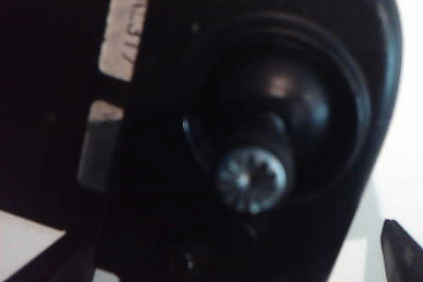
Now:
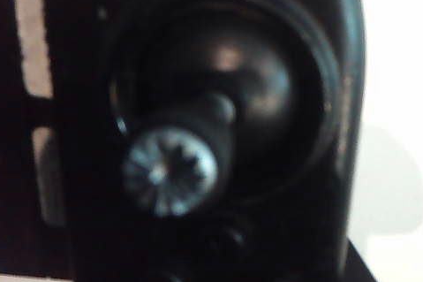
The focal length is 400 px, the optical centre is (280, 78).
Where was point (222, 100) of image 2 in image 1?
moved
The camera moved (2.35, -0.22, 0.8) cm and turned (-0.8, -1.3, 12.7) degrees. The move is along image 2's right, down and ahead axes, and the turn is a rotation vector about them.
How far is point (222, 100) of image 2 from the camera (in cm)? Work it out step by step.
Same point in image 1: it moved, so can't triangulate
Depth ~ 5.9 cm
